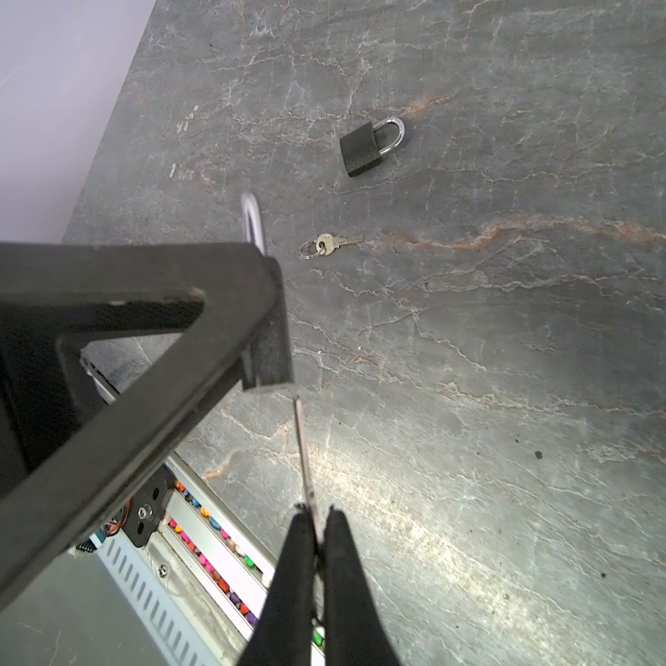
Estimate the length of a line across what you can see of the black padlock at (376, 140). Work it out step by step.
True size: about 5.3 cm
Endpoints: (343, 159), (404, 125)
Size in the image = sqrt((404 - 343)^2 + (159 - 125)^2) = 70 px
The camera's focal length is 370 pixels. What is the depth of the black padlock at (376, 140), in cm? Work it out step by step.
Depth = focal length * true size / size in the image = 370 * 5.3 / 70 = 28.0 cm
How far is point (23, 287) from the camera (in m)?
0.070
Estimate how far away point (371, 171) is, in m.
0.300
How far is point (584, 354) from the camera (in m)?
0.216
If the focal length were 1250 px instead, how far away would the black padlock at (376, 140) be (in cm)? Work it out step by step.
Depth = focal length * true size / size in the image = 1250 * 5.3 / 70 = 94.6 cm
